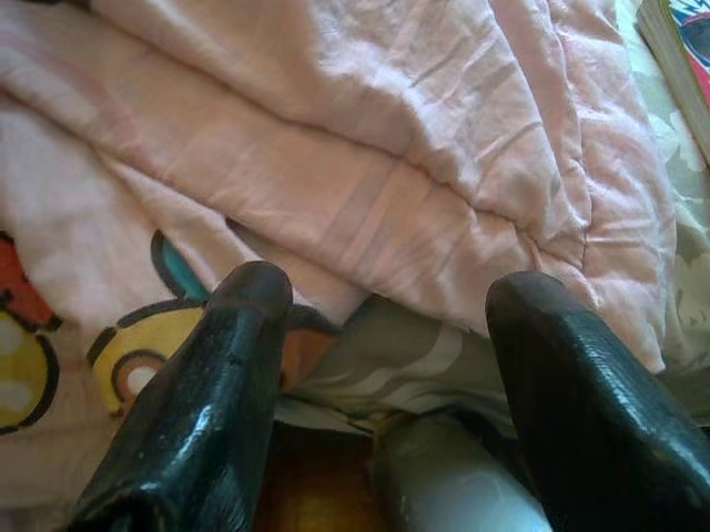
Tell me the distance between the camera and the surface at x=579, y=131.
19.8 centimeters
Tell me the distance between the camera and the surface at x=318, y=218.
17.2 centimeters
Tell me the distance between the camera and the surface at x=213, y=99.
17.0 centimeters
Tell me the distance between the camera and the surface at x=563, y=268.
18.1 centimeters
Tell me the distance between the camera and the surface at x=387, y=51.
17.5 centimeters
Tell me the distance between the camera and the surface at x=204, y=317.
7.5 centimeters
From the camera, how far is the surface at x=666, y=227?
19.7 centimeters
